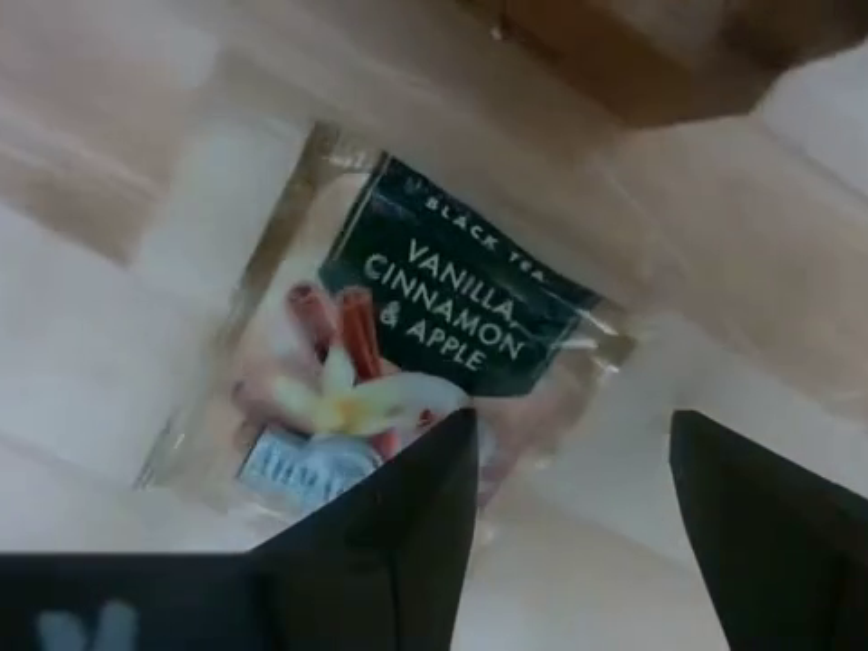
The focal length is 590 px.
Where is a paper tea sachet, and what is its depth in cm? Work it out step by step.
Location: (405, 319)
Endpoints: (235, 298), (542, 447)
Size in the image = sqrt((542 - 235)^2 + (447 - 298)^2) = 341 px
Real size ≈ 6.3 cm
Depth = focal length * real size / size in the image = 590 * 6.3 / 341 = 10.9 cm
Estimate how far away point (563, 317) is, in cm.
10.3
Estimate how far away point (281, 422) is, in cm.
10.6
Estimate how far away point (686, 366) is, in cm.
11.0
